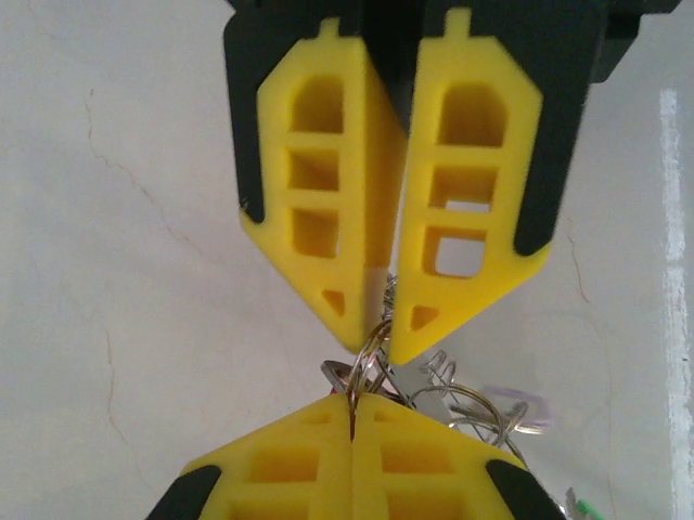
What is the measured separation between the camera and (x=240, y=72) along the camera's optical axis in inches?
3.05

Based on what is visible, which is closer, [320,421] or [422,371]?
[320,421]

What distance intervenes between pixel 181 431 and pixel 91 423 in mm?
90

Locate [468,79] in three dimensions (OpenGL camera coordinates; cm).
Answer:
(1.9, 2.8, -6.6)

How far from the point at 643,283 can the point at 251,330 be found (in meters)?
0.250

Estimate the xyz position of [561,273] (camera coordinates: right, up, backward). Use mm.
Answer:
(125, -8, -249)

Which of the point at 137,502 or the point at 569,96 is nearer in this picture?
the point at 569,96

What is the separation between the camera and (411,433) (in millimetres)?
73

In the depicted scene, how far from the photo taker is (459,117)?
7.5 centimetres

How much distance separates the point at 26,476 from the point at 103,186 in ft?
0.845

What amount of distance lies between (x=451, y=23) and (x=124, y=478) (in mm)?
386

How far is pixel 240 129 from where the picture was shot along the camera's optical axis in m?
0.081

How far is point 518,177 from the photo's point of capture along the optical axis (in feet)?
0.223

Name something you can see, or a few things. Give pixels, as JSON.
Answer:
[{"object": "keyring", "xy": [380, 330]}]

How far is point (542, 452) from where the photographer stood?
239 mm

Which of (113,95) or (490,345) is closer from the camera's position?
(490,345)

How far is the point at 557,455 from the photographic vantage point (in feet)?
0.776

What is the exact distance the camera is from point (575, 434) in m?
0.235
